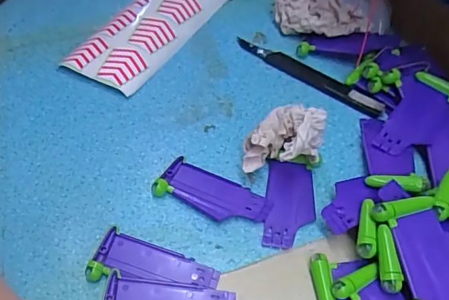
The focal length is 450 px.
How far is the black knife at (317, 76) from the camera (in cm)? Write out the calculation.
Edges: (237, 40), (382, 112)
Physical span across the line of sight ~ 15.8 cm
Span in the image = sqrt((382 - 237)**2 + (112 - 40)**2) = 162 px
Distance from the camera = focal length * physical span / span in the image = 450 * 15.8 / 162 = 43.9 cm
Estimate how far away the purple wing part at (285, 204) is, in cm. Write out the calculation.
Edges: (293, 162), (286, 249)
Physical span across the line of sight ~ 6.9 cm
Span in the image = sqrt((293 - 286)**2 + (249 - 162)**2) = 87 px
Distance from the camera = focal length * physical span / span in the image = 450 * 6.9 / 87 = 35.7 cm
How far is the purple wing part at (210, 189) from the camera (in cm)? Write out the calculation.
Edges: (162, 173), (266, 216)
Physical span across the line of sight ~ 8.9 cm
Span in the image = sqrt((266 - 162)**2 + (216 - 173)**2) = 113 px
Distance from the camera = focal length * physical span / span in the image = 450 * 8.9 / 113 = 35.4 cm
